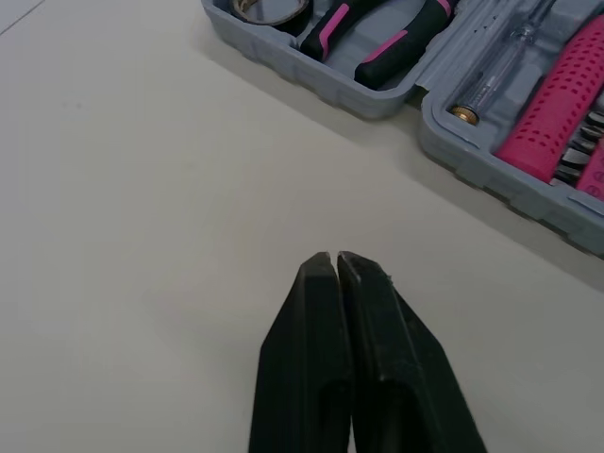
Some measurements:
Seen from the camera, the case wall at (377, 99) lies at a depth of 15.8 centimeters.
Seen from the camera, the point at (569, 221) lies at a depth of 14.1 centimeters.
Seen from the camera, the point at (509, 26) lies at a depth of 17.6 centimeters.
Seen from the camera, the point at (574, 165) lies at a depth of 15.4 centimeters.
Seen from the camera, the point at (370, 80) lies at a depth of 16.5 centimeters.
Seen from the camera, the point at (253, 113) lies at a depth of 18.1 centimeters.
